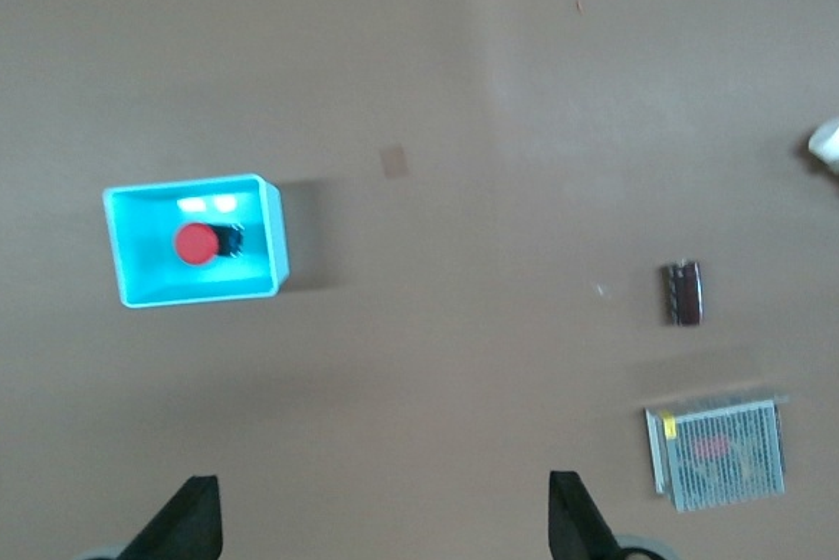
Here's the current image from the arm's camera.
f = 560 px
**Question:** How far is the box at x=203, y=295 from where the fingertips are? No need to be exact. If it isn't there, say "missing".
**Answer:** 405 mm.

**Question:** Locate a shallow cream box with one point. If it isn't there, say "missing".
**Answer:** missing

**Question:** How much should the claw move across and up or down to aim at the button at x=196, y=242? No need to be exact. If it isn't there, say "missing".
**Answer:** Left: 189 mm / up: 62 mm.

